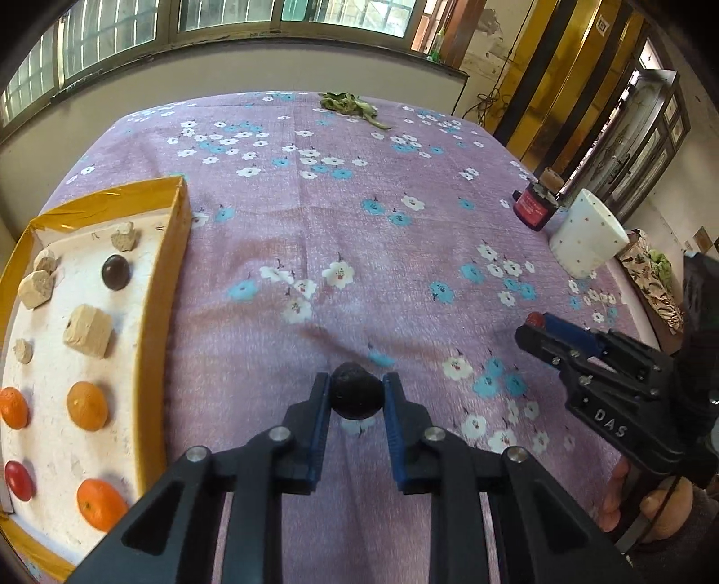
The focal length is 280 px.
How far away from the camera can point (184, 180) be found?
0.601 feet

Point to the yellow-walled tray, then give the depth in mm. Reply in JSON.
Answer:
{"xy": [178, 252], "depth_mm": 174}

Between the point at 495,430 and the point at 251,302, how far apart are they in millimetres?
195

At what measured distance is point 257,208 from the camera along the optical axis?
0.231 metres

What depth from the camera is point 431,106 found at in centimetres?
105.1

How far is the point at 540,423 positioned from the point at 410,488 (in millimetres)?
184

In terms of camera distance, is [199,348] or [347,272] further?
[347,272]

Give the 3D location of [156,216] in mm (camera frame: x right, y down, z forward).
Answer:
(-190, -89, 203)

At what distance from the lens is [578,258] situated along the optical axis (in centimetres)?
27.5

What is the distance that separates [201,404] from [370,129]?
1.433ft

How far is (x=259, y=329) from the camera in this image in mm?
173

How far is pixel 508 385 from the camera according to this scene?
190 mm

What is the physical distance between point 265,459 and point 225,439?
9.1 cm

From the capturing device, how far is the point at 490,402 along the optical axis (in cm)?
18.0

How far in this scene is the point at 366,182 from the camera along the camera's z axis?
0.287m

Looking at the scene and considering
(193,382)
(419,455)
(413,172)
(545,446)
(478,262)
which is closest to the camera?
(419,455)

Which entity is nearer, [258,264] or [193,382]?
[193,382]

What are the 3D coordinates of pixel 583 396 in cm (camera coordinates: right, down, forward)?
(11.2, 4.3, 9.6)
